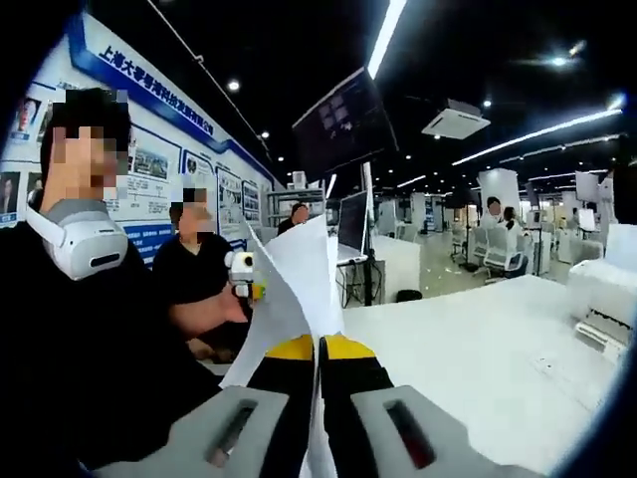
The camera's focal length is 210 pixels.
Question: From where this photo was taken, how far away is the surface at (484, 265), in m? Digits only.
Answer: 2.37

Question: From where this photo was taken, how far away is the surface at (164, 148), in m? Digits only.
Answer: 1.42

Question: From where this photo was taken, how far away is the surface at (470, 262), in m? Digits only.
Answer: 3.17

Question: From where this photo was taken, how far away is the surface at (307, 361), in m? Digits only.
Answer: 0.08

Question: From where this photo was taken, how far away is the surface at (162, 206), in m? Digits only.
Answer: 1.47

Question: From where this photo was taken, how far away is the surface at (248, 205), in m? Digits only.
Answer: 3.93

